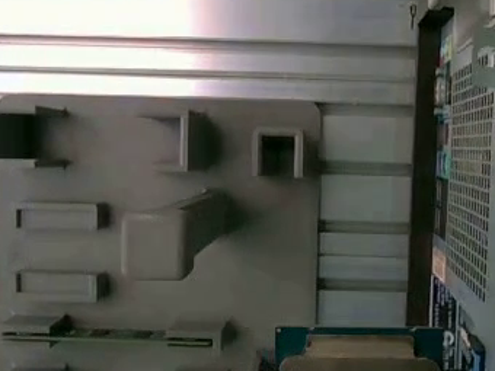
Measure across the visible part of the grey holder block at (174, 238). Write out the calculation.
Physical span: about 3.0 cm
Edges: (166, 209), (186, 276)
Apparent span = sqrt((186 - 166)^2 + (276 - 209)^2) = 70 px
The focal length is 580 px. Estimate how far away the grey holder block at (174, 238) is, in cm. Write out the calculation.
Depth = focal length * physical span / apparent span = 580 * 3.0 / 70 = 24.9 cm
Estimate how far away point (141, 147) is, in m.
0.39
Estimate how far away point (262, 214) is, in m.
0.39
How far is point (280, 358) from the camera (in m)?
0.15
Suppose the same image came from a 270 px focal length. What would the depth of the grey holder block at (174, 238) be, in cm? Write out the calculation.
Depth = focal length * physical span / apparent span = 270 * 3.0 / 70 = 11.6 cm
